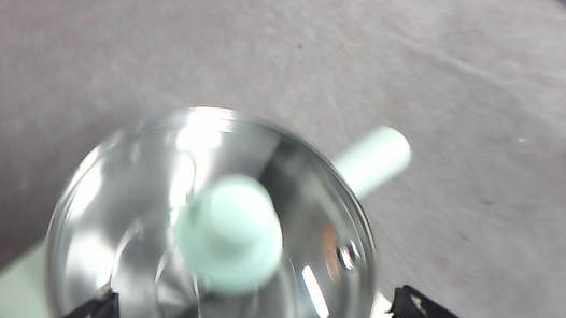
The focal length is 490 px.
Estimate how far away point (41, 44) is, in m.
0.445
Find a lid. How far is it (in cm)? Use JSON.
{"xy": [229, 239], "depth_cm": 19.9}
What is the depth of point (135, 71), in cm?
45.4
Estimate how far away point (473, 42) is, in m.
0.586
